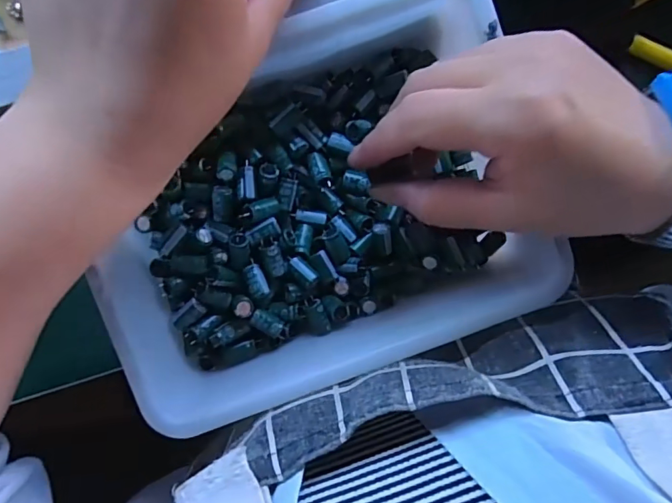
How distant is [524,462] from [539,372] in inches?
1.76

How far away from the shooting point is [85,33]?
154mm

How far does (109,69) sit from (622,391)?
21.3 cm

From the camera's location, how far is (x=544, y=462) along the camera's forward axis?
174 mm

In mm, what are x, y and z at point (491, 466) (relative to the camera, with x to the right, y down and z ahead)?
(57, 78, 183)

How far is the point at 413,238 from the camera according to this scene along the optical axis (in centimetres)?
26.4

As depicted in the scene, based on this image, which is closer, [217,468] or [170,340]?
[217,468]

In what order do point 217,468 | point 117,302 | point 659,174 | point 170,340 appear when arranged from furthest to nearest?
point 170,340, point 117,302, point 217,468, point 659,174

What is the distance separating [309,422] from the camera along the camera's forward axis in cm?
21.3

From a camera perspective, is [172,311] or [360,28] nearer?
[360,28]

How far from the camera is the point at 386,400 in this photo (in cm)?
19.6

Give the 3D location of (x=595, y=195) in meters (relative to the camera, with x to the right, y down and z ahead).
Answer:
(0.094, -0.020, 0.180)

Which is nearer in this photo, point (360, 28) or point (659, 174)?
point (659, 174)

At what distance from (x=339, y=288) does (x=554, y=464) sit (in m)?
0.128

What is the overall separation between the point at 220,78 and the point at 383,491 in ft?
0.546

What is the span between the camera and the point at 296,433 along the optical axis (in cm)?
21.2

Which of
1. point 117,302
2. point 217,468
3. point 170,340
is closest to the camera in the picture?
point 217,468

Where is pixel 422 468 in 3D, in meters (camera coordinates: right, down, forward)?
(0.033, 0.084, 0.195)

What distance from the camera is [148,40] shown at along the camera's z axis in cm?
15.4

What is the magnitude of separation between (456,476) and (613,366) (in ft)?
0.252

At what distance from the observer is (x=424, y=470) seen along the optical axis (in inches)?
7.63

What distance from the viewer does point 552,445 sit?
177 mm

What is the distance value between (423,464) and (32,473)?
0.187 m
